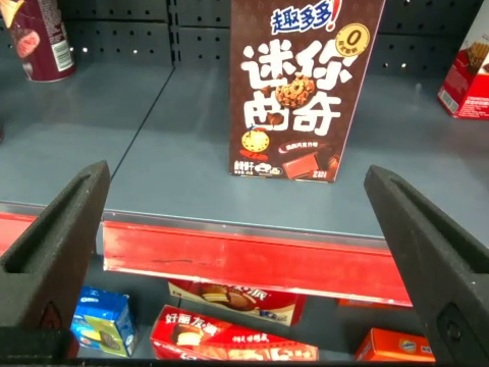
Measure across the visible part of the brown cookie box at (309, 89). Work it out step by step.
Physical size ≈ 8.3 cm
Endpoints: (231, 88), (359, 90)
Size in the image = √((359 − 231)² + (90 − 88)²) = 128 px
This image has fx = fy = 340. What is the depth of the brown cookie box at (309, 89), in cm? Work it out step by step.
Depth = focal length × physical size / size in the image = 340 × 8.3 / 128 = 22.0 cm
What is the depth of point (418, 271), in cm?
9.1
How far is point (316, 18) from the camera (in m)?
0.190
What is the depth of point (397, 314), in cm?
58.7
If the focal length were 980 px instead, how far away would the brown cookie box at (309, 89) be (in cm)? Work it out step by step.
Depth = focal length × physical size / size in the image = 980 × 8.3 / 128 = 63.5 cm
